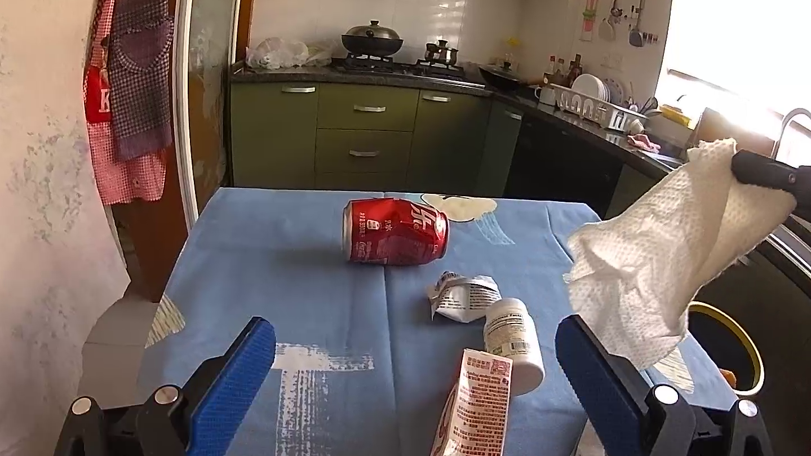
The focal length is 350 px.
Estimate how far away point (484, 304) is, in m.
0.324
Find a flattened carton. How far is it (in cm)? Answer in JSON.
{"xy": [468, 436], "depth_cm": 17.5}
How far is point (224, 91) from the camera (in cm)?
127.6
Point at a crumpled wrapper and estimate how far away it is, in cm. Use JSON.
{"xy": [460, 298], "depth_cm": 32.7}
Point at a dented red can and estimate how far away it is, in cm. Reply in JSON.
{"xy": [395, 231], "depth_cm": 35.6}
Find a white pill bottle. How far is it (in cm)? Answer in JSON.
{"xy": [516, 343], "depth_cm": 25.1}
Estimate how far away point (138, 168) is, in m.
0.770
